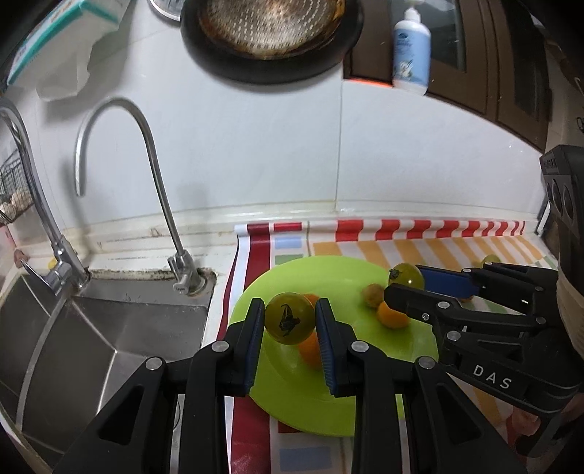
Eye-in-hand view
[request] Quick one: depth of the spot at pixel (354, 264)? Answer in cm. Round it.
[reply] About 29 cm.
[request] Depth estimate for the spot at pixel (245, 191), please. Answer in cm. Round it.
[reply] About 33 cm.
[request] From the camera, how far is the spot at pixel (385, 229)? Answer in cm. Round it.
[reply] About 35 cm.
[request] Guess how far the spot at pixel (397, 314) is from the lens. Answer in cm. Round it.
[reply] About 21 cm.
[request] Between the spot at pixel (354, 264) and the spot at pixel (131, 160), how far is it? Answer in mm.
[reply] About 374 mm.
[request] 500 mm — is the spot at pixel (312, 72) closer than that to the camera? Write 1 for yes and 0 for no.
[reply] 1
